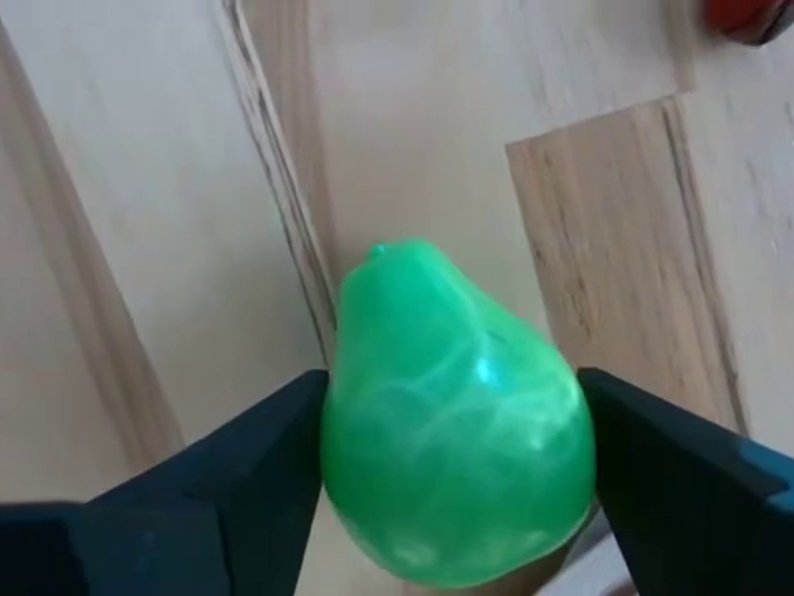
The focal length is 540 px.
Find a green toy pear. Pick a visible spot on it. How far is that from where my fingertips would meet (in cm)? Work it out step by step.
Where the fingertips would meet: pixel (455, 392), depth: about 10.9 cm
Green toy pear: pixel (459, 429), depth: about 7.9 cm
Forward = object depth - fingertip depth = 7.9 - 10.9 = -3.0 cm
Right of the fingertips: about -0.2 cm
Down from the fingertips: about 0.0 cm
Total distance = sqrt(forward^2 + right^2 + down^2) = sqrt((-3.0)^2 + (-0.2)^2 + 0.0^2) = 3.0 cm
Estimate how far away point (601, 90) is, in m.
0.12
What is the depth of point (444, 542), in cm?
7.9
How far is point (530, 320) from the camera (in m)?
0.12
